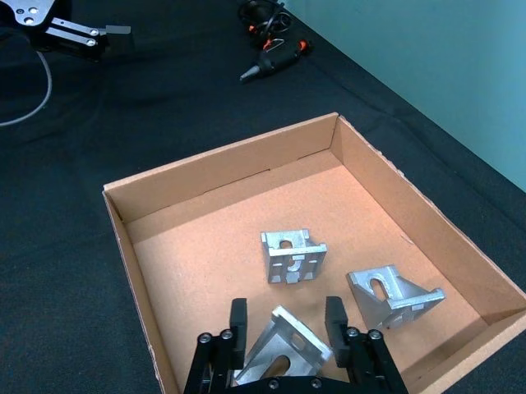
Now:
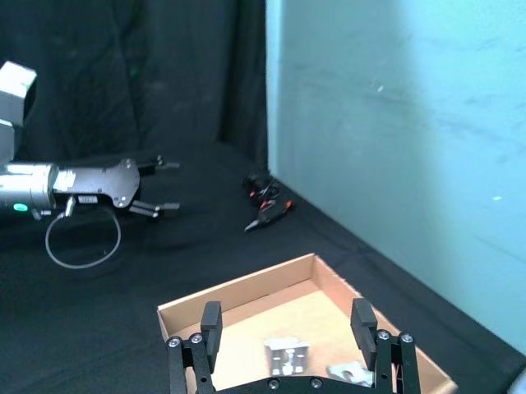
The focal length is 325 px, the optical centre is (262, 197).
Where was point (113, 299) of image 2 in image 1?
[53, 171]
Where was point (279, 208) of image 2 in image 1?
[290, 48]
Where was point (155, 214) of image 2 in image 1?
[92, 42]
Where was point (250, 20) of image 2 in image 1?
out of view
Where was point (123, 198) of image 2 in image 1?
[33, 11]
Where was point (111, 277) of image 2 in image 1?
[51, 141]
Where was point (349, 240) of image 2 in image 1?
[385, 97]
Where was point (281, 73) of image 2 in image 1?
out of view
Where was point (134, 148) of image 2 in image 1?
out of view
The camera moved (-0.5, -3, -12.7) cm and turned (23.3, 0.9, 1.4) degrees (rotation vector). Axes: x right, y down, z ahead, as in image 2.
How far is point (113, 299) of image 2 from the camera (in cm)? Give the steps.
In image 1: (53, 171)
Lens distortion: small
Without the rotation = (53, 171) rotated by (-23.3, -0.9, -1.4) degrees = (35, 313)
Parallax in x = 35 - 113 = -78 px
Pixels from centre = 35 - 262 = -227 px
Depth = (focal length · move right - pixels from centre · move ahead) / parallax = (325 · (-0.5) - (-227) · (-12.7)) / (-78) = (-162.5 - 2882.9) / (-78) = -3045.4 / (-78) = 39.0 cm
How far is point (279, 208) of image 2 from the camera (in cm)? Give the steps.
In image 1: (290, 48)
Lens distortion: small
Without the rotation = (290, 48) rotated by (-23.3, -0.9, -1.4) degrees = (281, 189)
Parallax in y = 189 - 208 = -19 px
Pixels from centre = 189 - 197 = -8 px
Depth = (focal length · move down - pixels from centre · move ahead) / parallax = (325 · (-3) - (-8) · (-12.7)) / (-19) = (-975 - 101.6) / (-19) = -1076.6 / (-19) = 56.7 cm
